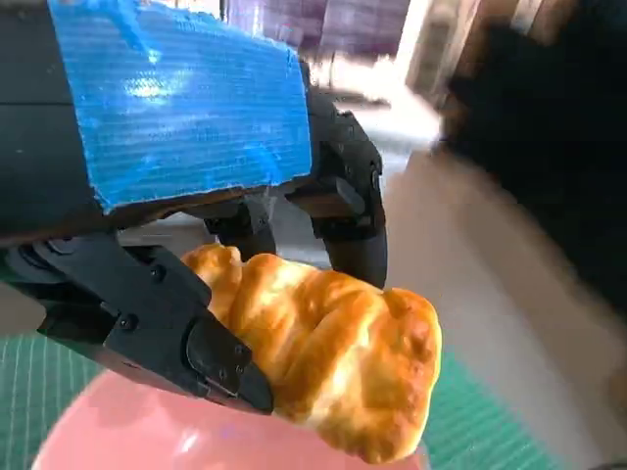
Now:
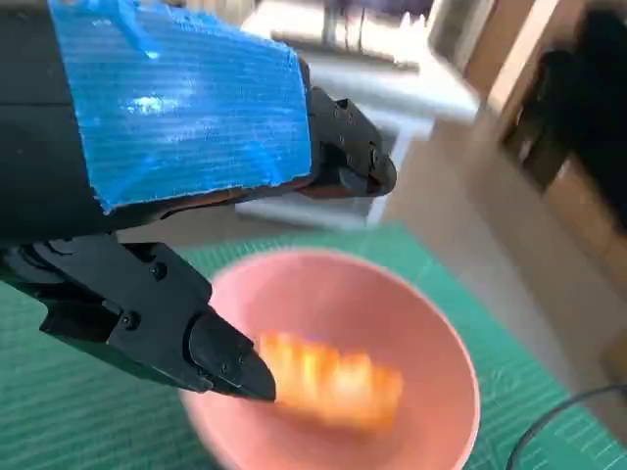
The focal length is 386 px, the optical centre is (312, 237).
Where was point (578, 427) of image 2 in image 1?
out of view
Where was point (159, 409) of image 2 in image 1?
out of view
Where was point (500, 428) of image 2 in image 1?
out of view
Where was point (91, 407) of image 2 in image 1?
out of view
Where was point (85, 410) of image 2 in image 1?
out of view
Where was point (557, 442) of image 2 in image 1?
out of view
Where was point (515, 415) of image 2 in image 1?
out of view
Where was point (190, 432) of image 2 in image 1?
out of view
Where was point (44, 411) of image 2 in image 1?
out of view
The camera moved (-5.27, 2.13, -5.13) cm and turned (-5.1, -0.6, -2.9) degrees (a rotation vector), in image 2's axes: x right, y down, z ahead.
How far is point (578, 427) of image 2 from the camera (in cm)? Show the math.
In image 1: out of view, so can't triangulate
Depth ≈ 36.2 cm
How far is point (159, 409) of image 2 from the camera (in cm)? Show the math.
In image 1: out of view, so can't triangulate
Depth ≈ 29.3 cm
